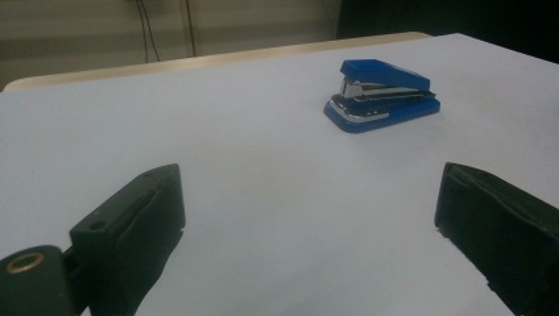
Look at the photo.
open gripper how much for the blue stapler? Use millimeters.
Answer:
68 millimetres
Whats the length of the blue stapler
Use millimeters.
Answer:
112 millimetres
What's the distance to the blue stapler from the camera position? Use millimeters.
Answer:
300 millimetres
